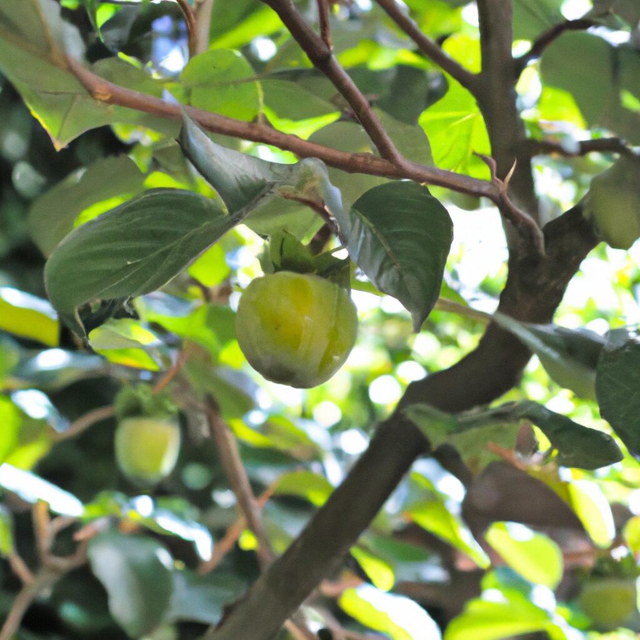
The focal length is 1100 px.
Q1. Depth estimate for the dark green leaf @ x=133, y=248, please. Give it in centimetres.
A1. I'd estimate 49.5 centimetres.

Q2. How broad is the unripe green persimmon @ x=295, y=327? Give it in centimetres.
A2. Probably around 5.6 centimetres.

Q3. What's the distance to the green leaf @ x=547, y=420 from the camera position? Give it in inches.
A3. 21.5 inches or so.

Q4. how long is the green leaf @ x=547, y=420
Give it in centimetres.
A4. Roughly 10.8 centimetres.

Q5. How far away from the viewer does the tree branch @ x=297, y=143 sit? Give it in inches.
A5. Maybe 20.4 inches.

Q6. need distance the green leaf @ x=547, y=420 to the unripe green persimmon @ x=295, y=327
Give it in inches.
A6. 5.2 inches

